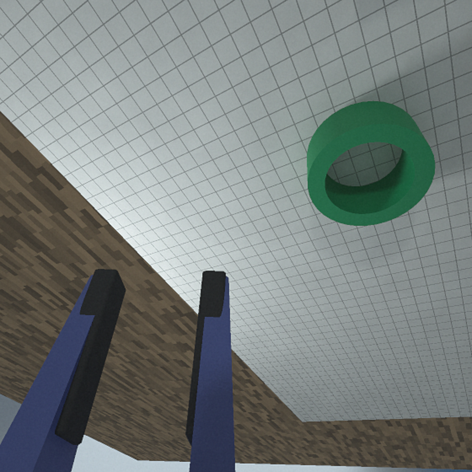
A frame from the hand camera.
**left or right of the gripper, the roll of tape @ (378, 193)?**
Right.

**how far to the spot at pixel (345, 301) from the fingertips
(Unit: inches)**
Approx. 17.3 in.

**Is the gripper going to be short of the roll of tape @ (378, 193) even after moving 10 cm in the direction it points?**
Yes.

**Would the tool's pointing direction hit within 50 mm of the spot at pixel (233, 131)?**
No.

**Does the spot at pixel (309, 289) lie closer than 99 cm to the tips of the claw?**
Yes.

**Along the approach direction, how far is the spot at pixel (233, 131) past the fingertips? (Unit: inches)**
Approx. 9.7 in.

